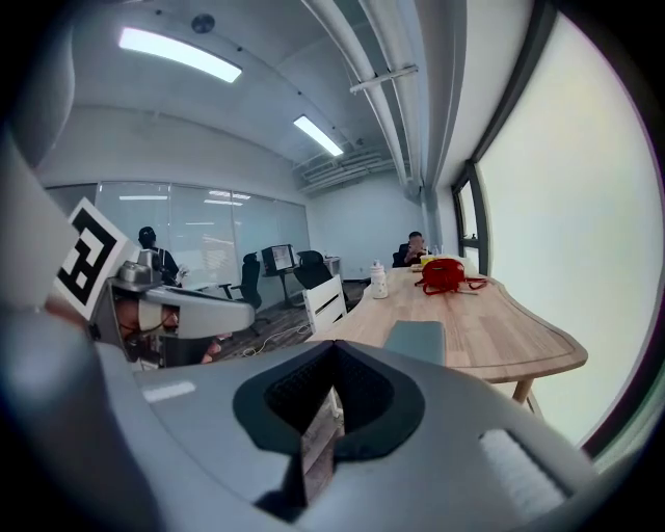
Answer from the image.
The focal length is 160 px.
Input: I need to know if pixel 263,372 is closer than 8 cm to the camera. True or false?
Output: True.
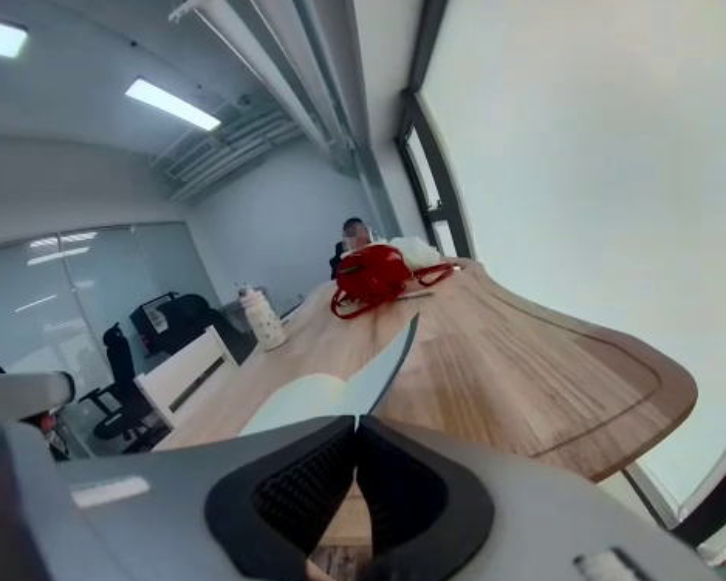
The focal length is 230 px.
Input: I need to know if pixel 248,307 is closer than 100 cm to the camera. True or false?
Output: True.
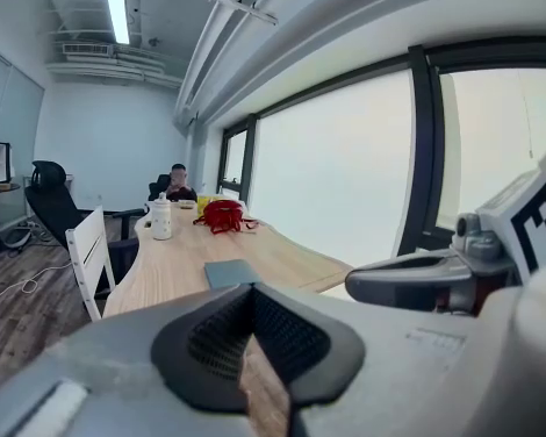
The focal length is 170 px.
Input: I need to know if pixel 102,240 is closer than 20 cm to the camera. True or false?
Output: False.
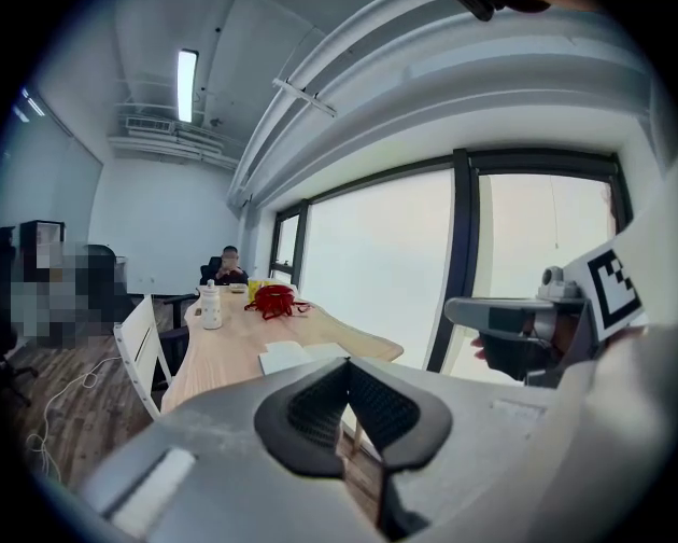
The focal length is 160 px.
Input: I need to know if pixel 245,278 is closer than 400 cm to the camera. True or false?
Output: True.
